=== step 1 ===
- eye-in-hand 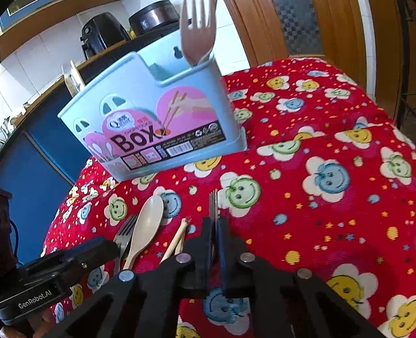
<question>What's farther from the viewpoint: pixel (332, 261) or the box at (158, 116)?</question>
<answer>The box at (158, 116).</answer>
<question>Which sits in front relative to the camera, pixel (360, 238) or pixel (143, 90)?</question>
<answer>Pixel (360, 238).</answer>
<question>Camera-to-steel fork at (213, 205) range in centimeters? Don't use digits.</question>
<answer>Fourteen centimetres.</answer>
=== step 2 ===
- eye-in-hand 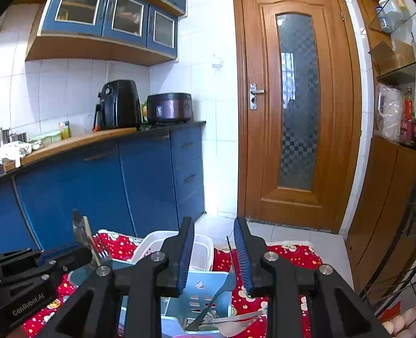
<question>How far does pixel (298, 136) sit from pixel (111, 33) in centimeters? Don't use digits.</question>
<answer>One hundred thirty-one centimetres.</answer>
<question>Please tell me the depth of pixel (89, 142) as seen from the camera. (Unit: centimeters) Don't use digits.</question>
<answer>Fifty-six centimetres.</answer>
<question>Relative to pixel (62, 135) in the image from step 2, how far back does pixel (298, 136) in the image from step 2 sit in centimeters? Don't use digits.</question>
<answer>Thirty-five centimetres.</answer>
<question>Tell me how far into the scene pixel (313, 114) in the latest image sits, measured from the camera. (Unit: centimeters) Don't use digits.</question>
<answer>One hundred three centimetres.</answer>
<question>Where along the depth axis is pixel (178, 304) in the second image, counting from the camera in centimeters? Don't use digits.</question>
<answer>Nineteen centimetres.</answer>
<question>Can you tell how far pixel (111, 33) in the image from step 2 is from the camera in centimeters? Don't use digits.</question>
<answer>Seventy centimetres.</answer>
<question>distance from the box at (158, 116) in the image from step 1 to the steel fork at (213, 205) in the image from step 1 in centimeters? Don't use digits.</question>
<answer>Nine centimetres.</answer>
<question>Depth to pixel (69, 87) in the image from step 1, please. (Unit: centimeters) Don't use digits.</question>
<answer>Nineteen centimetres.</answer>
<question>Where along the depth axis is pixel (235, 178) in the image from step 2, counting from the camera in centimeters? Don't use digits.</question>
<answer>One hundred forty centimetres.</answer>
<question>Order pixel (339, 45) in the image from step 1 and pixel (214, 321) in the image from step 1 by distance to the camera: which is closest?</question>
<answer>Pixel (214, 321) in the image from step 1.</answer>
